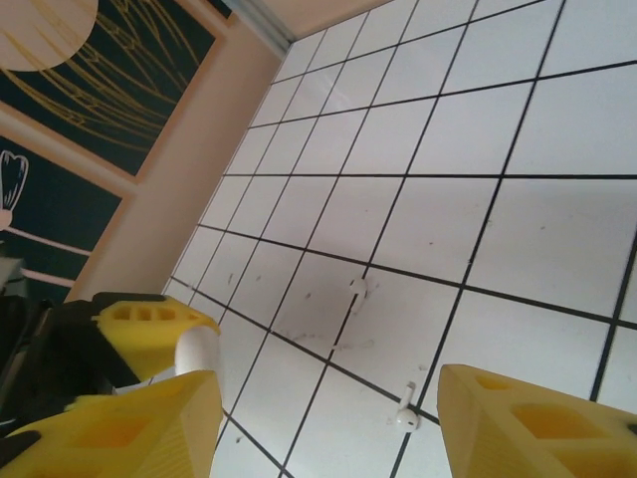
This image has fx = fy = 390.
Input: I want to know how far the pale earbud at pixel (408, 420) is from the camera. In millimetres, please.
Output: From where the picture was taken, the pale earbud at pixel (408, 420) is about 284 mm away.
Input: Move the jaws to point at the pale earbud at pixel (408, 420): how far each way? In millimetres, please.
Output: Depth aside, aligning with the pale earbud at pixel (408, 420) needs a move of 63 mm right and 170 mm down.
